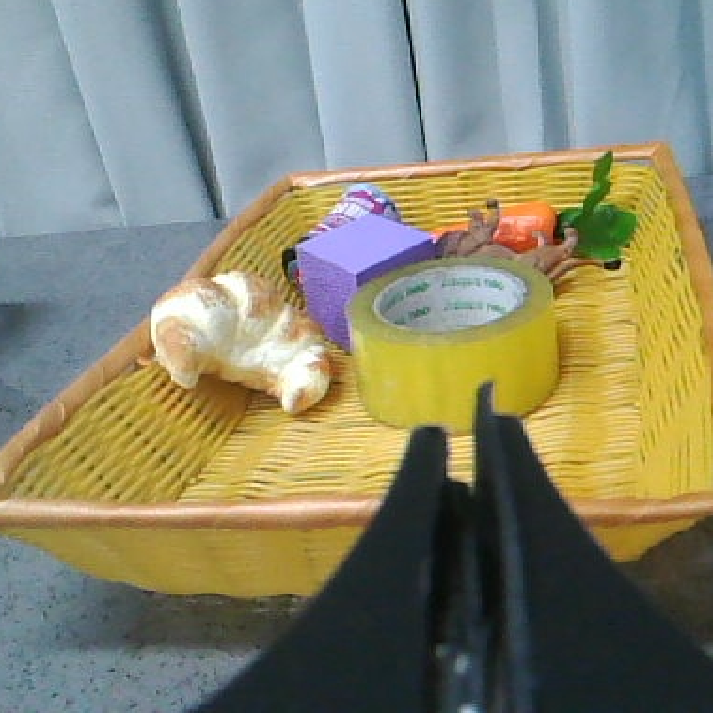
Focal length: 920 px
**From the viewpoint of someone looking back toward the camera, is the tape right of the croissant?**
no

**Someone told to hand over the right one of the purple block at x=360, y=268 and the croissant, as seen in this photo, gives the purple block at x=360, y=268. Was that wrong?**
no

